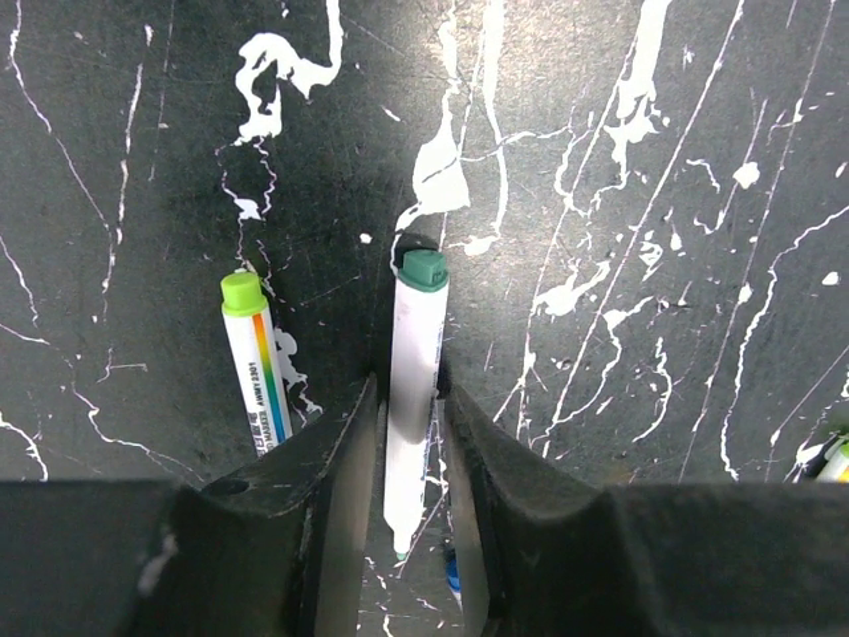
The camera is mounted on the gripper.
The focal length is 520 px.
Please tell me the depth of the white marker @ (422, 278) as seen from the camera. Round it.
Answer: roughly 13 cm
How wide does the hand have to open to take the white marker @ (422, 278)? Round it.
Answer: roughly 1 cm
